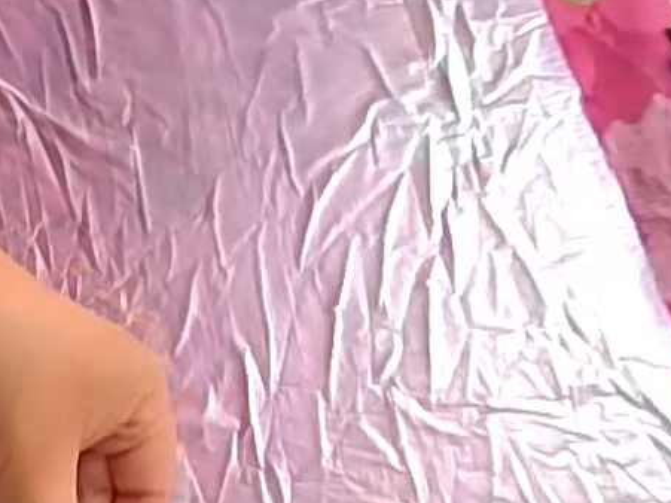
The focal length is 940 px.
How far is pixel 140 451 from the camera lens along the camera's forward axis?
0.971ft

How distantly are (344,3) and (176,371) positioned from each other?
0.195 metres

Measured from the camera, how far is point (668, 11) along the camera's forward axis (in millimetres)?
487

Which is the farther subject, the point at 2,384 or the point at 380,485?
the point at 380,485

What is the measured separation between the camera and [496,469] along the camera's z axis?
0.387 m

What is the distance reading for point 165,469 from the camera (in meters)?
0.299

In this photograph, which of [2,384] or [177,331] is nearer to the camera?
[2,384]

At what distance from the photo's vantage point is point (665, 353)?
16.58 inches

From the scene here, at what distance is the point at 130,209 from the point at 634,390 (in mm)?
206

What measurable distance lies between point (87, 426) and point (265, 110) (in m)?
0.179

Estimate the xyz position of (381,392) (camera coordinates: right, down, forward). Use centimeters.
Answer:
(1.5, 5.2, 38.4)

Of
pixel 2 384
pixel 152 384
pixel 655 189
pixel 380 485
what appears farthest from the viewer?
pixel 655 189

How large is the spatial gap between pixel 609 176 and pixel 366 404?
152 millimetres

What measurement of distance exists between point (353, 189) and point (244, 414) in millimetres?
107

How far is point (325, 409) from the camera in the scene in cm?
37.5

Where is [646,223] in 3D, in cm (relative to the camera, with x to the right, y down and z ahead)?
(12.4, -1.4, 44.1)

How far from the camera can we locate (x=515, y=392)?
0.400 m

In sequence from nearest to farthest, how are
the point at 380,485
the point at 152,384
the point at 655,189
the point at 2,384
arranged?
the point at 2,384 → the point at 152,384 → the point at 380,485 → the point at 655,189

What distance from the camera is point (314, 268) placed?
393mm

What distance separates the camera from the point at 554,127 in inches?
17.68

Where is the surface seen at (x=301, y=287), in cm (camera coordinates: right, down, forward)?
(-1.5, 1.4, 38.9)

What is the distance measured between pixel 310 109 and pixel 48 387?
0.193m
